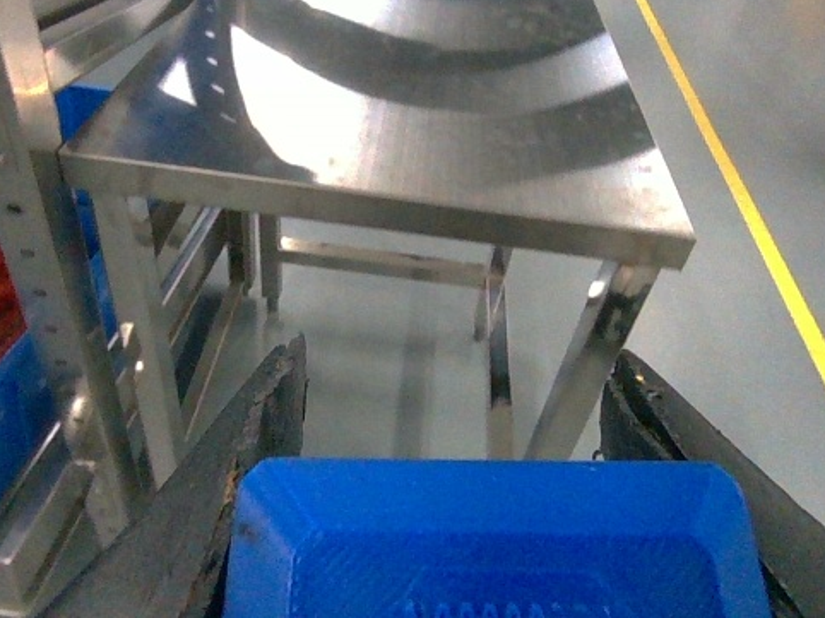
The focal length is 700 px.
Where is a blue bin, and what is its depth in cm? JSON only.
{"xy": [338, 540], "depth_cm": 6.1}
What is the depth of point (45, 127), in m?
0.56
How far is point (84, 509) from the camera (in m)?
0.88
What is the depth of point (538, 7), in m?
1.00
